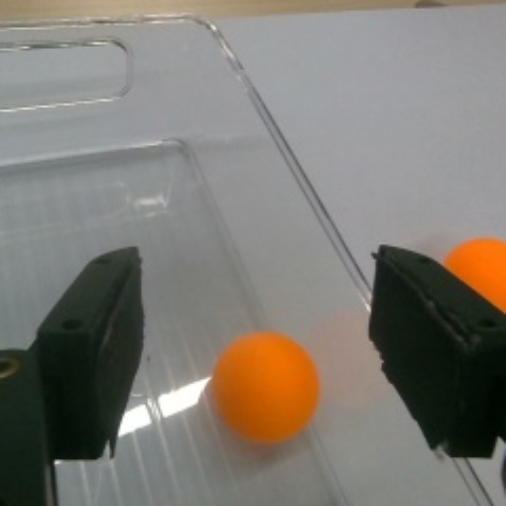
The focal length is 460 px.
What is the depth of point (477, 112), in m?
0.34
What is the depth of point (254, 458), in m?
0.18
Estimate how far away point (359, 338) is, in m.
0.22
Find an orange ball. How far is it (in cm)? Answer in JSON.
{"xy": [264, 384], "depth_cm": 16.2}
